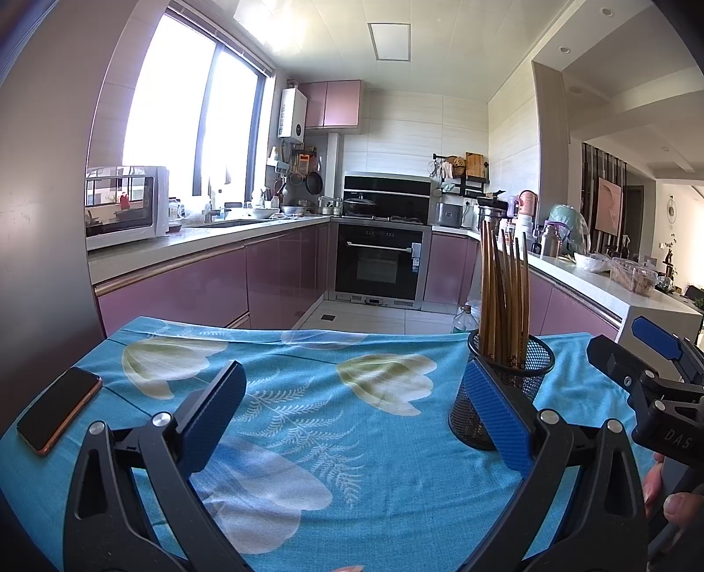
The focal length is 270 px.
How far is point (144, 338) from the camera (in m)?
0.324
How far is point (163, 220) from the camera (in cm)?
72.9
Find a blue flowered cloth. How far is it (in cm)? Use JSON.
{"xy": [338, 463], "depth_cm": 19.4}
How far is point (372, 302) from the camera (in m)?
2.552
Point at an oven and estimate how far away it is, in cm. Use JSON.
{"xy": [379, 267], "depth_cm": 245.0}
